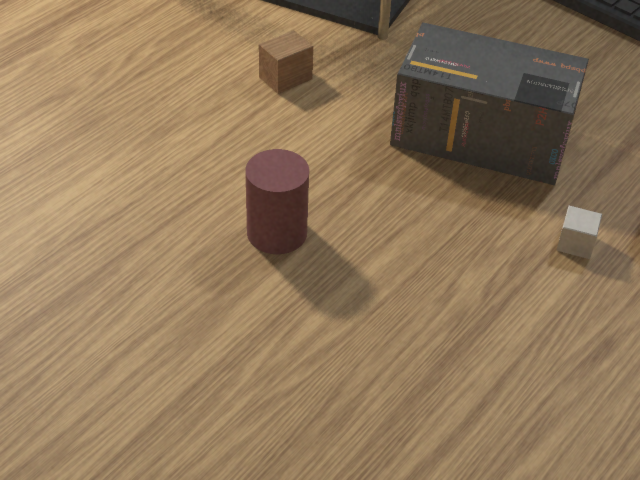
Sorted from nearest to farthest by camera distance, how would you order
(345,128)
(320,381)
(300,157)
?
(320,381) → (300,157) → (345,128)

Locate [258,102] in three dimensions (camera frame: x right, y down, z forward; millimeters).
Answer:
(-49, -110, 852)

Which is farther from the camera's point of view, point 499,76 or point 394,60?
point 394,60

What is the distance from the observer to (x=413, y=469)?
2.033 feet

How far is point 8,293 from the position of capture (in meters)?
0.704

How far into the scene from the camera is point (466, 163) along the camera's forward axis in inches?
31.77

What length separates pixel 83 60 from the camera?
88.3cm

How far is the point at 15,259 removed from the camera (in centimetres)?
72.5

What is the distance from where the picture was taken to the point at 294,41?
0.854 metres

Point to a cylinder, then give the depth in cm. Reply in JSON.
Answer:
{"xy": [277, 201], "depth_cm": 70.0}

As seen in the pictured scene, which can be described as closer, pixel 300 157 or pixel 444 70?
pixel 300 157

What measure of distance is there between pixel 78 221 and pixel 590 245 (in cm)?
35.8

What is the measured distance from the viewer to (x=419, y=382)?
0.664m

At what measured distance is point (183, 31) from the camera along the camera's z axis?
3.007 feet

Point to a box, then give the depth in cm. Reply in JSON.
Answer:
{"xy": [487, 102], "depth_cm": 76.2}

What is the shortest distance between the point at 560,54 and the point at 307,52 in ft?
0.650

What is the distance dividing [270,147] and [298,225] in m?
0.111

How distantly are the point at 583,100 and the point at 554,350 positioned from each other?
267mm

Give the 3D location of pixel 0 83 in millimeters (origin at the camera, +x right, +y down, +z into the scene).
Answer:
(-258, -126, 858)
